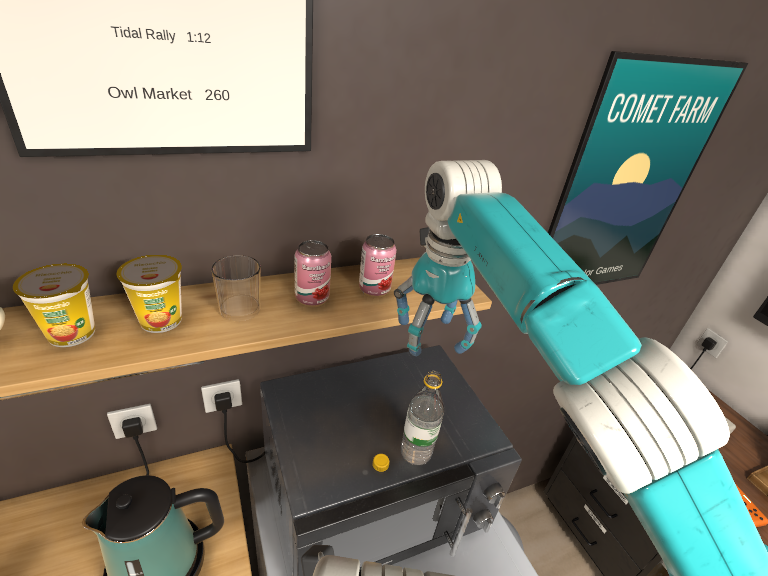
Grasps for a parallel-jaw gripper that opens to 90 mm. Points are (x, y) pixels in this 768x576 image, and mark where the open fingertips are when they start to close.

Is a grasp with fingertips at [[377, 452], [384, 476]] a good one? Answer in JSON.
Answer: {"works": true}

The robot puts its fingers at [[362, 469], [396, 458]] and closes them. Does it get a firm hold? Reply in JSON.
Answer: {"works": false, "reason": "blocked"}

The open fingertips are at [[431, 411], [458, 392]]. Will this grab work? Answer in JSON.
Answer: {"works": false, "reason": "misses"}

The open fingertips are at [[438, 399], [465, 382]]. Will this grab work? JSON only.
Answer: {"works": false, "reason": "slips"}

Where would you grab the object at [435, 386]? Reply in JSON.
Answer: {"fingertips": [[410, 382], [450, 400]]}

